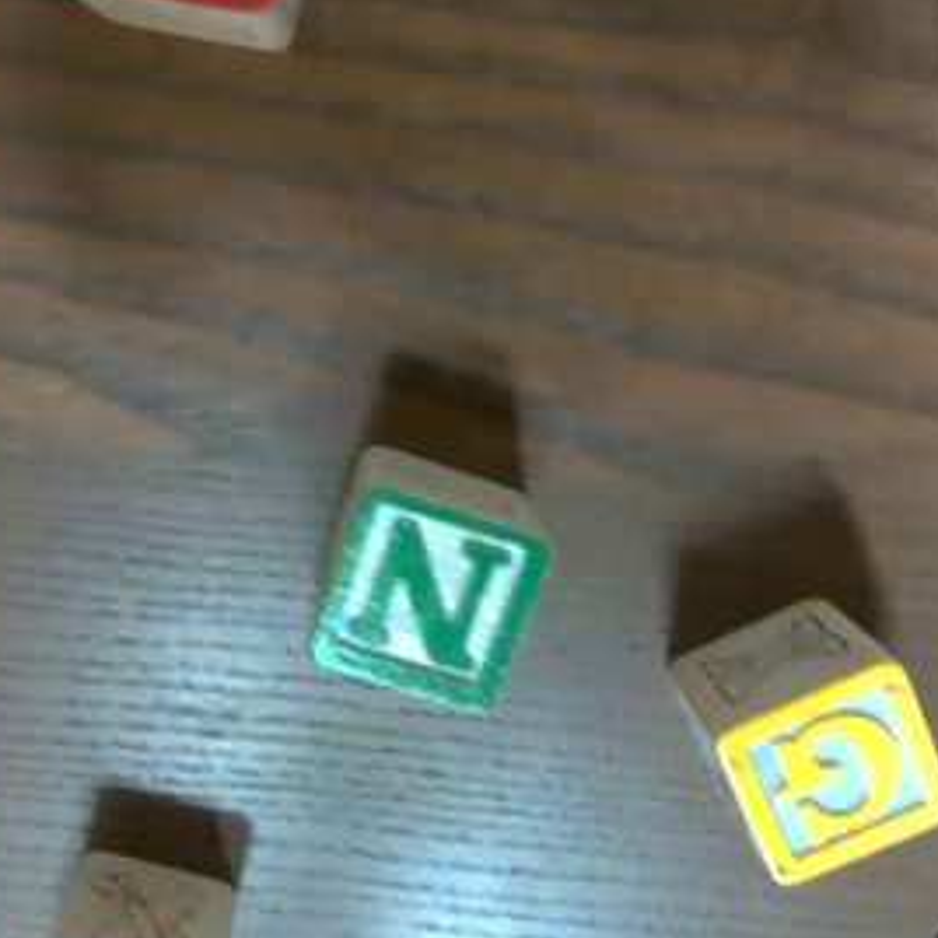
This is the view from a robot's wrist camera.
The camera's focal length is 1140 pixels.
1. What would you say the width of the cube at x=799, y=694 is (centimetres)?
Around 3.1 centimeters.
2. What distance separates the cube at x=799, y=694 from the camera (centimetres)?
Around 17.2 centimeters.
